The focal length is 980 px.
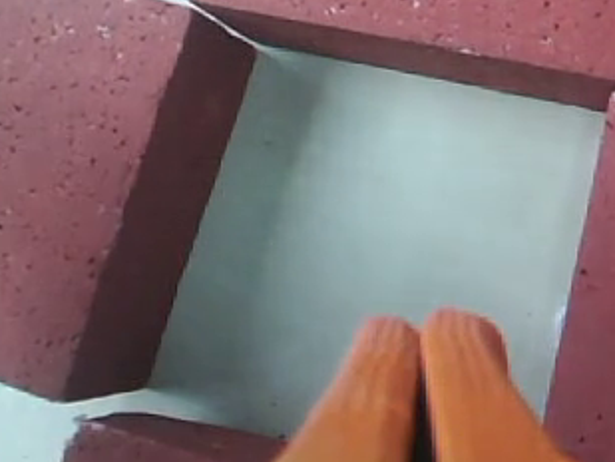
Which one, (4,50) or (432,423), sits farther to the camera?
(4,50)

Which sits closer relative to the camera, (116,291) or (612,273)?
(612,273)

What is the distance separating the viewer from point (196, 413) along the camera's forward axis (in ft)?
1.085

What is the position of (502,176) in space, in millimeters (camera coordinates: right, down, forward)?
(61, -17, 305)

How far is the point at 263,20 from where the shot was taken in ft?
0.959

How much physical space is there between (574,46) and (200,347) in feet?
0.522

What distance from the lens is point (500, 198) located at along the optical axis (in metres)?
0.305

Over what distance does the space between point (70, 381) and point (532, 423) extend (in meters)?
0.228

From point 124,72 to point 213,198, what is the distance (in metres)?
0.058

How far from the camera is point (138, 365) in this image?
329 mm

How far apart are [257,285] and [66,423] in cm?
7.7

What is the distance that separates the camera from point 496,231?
0.305 metres

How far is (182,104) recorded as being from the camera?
0.303 metres

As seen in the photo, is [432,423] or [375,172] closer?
[432,423]

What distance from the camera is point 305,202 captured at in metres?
0.327

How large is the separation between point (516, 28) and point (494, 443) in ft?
0.619

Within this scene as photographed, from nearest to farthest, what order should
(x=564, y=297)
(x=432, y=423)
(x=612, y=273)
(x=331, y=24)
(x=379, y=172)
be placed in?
(x=432, y=423), (x=612, y=273), (x=331, y=24), (x=564, y=297), (x=379, y=172)

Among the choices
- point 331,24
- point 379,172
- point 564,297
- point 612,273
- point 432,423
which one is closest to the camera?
point 432,423

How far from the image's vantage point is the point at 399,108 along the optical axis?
31.8cm

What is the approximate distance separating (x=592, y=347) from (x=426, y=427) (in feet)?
0.523

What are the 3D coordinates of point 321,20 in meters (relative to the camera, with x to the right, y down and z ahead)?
(0.004, -0.060, 0.277)

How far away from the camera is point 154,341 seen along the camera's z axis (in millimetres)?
334

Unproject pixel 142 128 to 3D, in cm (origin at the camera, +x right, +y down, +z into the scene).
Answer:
(-4.8, -3.0, 29.6)
